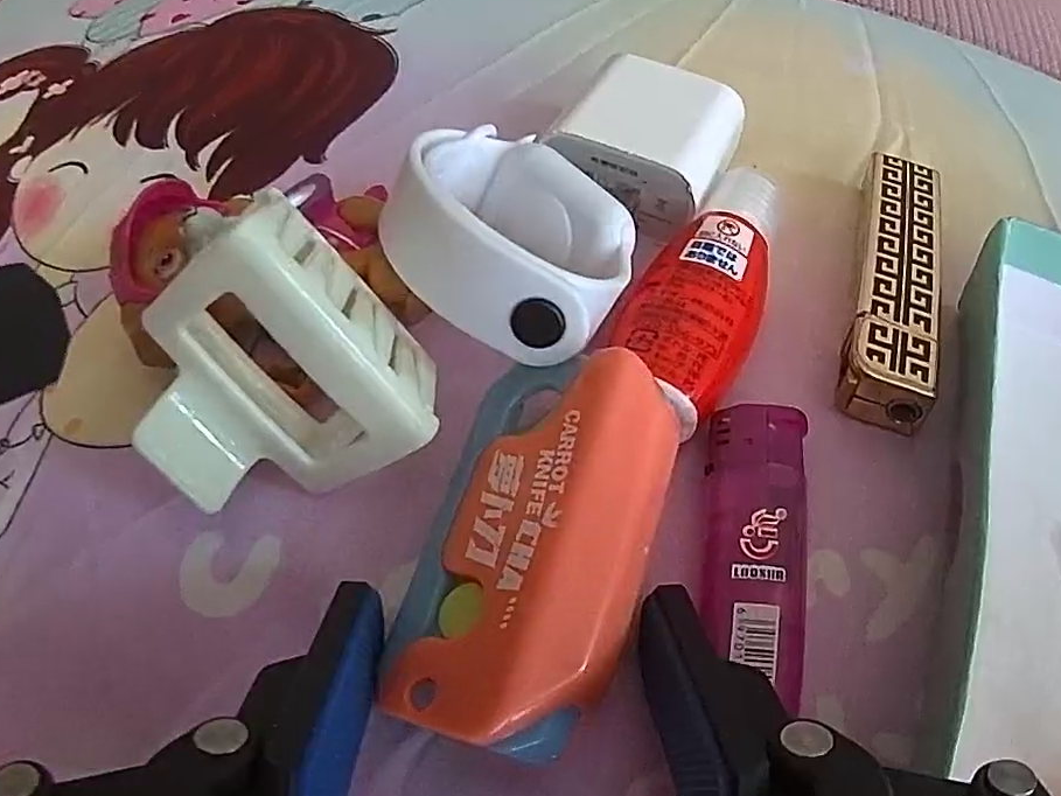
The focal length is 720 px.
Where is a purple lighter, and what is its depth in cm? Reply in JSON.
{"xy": [754, 522], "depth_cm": 12.4}
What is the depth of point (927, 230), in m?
0.15
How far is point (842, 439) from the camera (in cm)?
13.9
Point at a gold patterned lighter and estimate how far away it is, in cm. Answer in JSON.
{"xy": [894, 277], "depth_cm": 14.4}
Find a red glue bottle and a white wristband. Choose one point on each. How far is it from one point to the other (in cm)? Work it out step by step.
Red glue bottle: at (702, 301), depth ~ 14.1 cm
White wristband: at (500, 243), depth ~ 12.1 cm
Gap in the image plane ~ 4.2 cm
Depth gap = 14.1 - 12.1 = 2.0 cm
Straight-line distance = sqrt(gap in the image plane**2 + depth gap**2) = sqrt(4.2**2 + 2.0**2) = 4.7 cm
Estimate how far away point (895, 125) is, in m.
0.19
